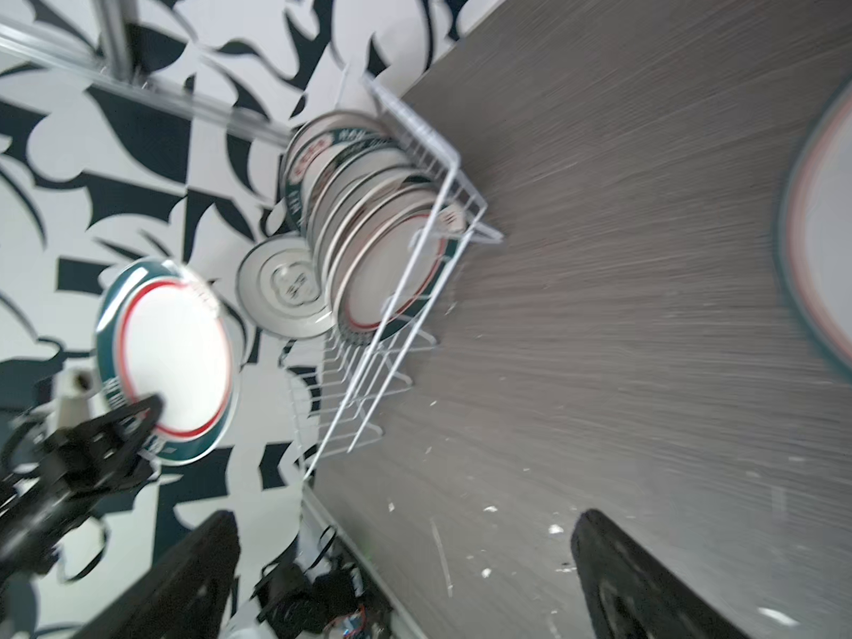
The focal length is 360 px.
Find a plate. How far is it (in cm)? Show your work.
Pixel: (279, 296)
Endpoints: (262, 242), (296, 338)
Apparent size = sqrt((296 - 262)**2 + (338 - 242)**2) = 102 px
Real size ~ 17.4 cm
Distance = focal length * real size / apparent size = 360 * 17.4 / 102 = 61.4 cm
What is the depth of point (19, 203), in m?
0.595
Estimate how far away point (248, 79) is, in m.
0.647
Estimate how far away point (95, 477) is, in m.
0.357
